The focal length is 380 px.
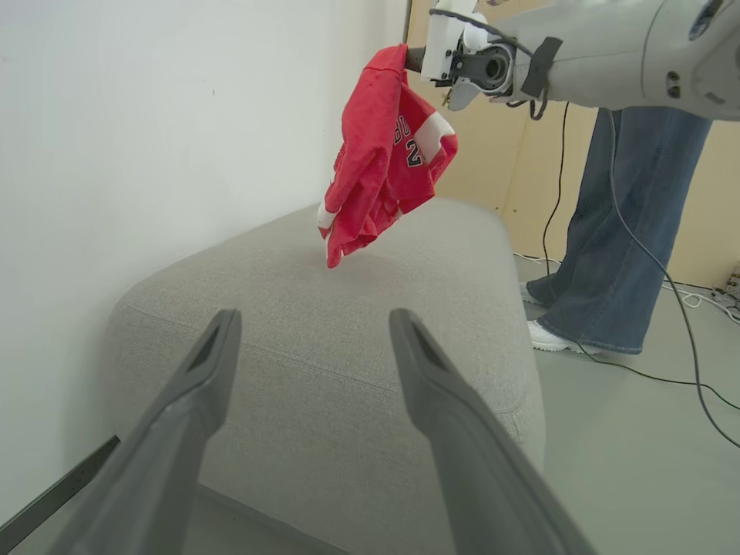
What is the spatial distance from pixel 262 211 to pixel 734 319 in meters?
1.728

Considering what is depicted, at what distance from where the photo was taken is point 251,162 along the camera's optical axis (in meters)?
0.746

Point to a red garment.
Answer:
[381, 155]

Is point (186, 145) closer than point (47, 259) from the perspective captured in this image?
No

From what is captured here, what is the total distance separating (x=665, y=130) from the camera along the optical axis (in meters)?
0.848

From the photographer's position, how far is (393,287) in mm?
523

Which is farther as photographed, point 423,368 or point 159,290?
point 159,290

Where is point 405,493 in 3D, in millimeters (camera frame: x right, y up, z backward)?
(33, -206, -368)

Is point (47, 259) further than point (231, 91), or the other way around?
point (231, 91)

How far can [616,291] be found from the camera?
979mm

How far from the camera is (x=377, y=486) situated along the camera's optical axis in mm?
373

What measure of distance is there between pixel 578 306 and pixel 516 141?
0.916 metres

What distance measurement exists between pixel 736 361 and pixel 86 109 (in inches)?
66.42

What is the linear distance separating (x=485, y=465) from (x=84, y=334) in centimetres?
59.9

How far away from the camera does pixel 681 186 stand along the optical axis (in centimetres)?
87.2

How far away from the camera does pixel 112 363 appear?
0.447m

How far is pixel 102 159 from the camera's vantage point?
442 millimetres

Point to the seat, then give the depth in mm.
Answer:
(330, 363), 397 mm

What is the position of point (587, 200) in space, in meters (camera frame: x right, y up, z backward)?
(0.548, 0.198, -1.018)
